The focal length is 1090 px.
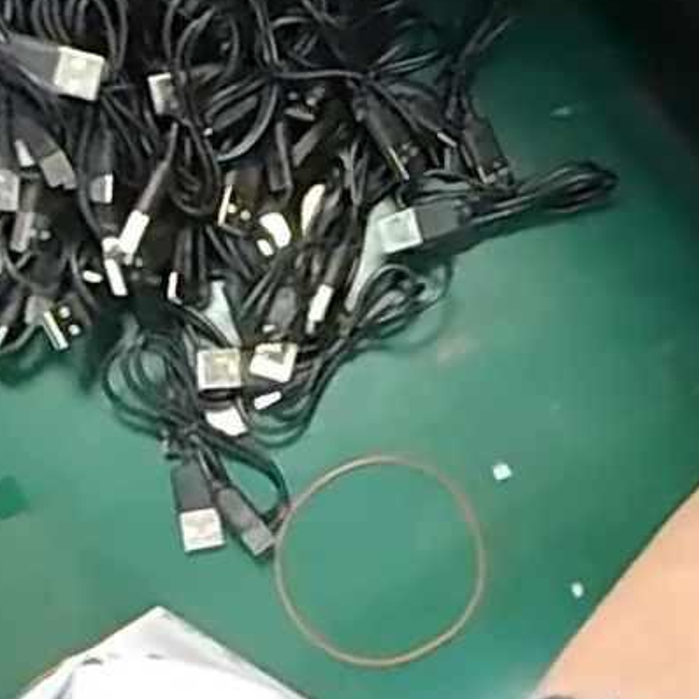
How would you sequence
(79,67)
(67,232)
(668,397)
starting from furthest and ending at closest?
(668,397), (67,232), (79,67)

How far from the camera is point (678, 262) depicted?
382mm

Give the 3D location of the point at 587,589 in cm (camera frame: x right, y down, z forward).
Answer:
(7.7, 7.7, 35.9)

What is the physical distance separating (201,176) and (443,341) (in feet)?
0.323

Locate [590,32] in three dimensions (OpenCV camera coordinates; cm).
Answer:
(8.7, -11.4, 38.4)

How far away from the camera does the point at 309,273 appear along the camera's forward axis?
1.155 ft

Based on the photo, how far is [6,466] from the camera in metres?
0.360

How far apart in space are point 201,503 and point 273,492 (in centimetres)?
2.3

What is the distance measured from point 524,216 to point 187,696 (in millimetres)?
207

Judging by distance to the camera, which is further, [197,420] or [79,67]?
[197,420]

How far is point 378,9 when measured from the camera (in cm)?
38.6

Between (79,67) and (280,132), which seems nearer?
(79,67)

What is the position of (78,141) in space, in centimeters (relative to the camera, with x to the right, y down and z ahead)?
(-7.9, -6.1, 31.8)

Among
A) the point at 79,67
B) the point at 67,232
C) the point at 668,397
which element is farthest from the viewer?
the point at 668,397

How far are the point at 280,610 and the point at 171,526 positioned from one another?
43 mm

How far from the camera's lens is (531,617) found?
357 millimetres

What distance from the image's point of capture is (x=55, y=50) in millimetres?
300

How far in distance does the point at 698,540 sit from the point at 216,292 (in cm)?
18.8

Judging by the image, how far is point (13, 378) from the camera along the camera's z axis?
1.192 ft

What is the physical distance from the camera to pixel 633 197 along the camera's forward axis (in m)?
0.385

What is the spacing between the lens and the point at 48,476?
0.359 metres

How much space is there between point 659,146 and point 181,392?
0.618ft
